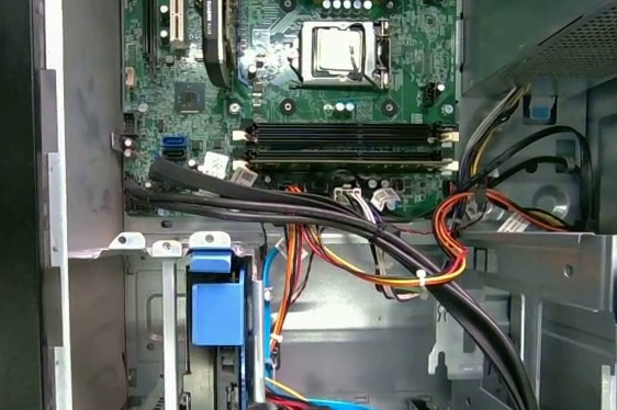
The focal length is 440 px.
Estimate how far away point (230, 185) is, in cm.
24.9
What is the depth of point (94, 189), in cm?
26.8
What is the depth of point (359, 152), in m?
0.313
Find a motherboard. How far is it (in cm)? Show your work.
Pixel: (313, 87)
Endpoints: (124, 99), (455, 99)
Size in the image = 455 - 124 = 331 px
True size: about 24.4 cm
Distance = focal length * true size / size in the image = 440 * 24.4 / 331 = 32.4 cm
